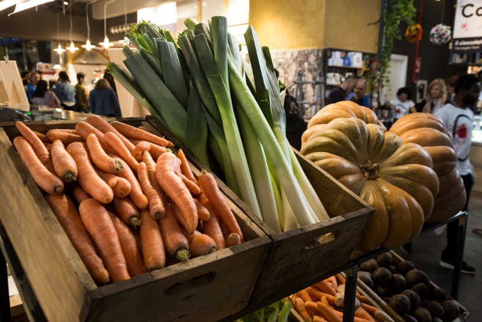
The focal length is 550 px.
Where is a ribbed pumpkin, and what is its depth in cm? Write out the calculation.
Location: (378, 177)
Edge pixels: (329, 123), (421, 228)
Size in pixels = sqrt((421 - 329)**2 + (228 - 123)**2) = 140 px
Real size ~ 38.5 cm
Distance = focal length * real size / size in pixels = 550 * 38.5 / 140 = 151.2 cm
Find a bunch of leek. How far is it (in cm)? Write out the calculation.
Location: (224, 113)
Edge pixels: (146, 22), (314, 221)
Size in pixels = sqrt((314 - 146)**2 + (221 - 22)**2) = 260 px
Real size ~ 64.8 cm
Distance = focal length * real size / size in pixels = 550 * 64.8 / 260 = 137.1 cm
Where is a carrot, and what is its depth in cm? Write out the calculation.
Location: (78, 234)
Edge pixels: (55, 195), (105, 283)
Size in pixels = sqrt((105 - 55)**2 + (283 - 195)**2) = 101 px
Real size ~ 18.7 cm
Distance = focal length * real size / size in pixels = 550 * 18.7 / 101 = 101.8 cm
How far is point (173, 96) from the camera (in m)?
1.36
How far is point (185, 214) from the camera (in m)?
1.06
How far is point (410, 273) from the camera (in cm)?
200.7
